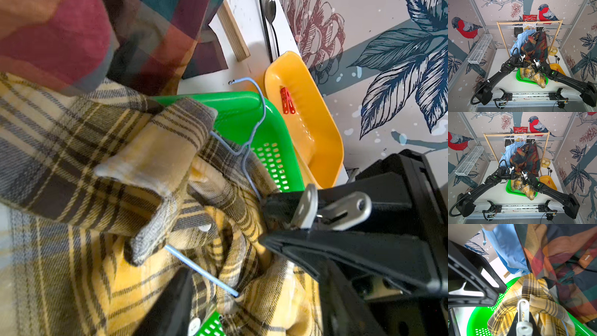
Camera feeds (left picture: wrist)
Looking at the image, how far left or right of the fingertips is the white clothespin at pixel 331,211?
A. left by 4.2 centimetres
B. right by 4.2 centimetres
B

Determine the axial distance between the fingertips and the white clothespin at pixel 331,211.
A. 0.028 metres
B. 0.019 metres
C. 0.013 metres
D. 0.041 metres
D

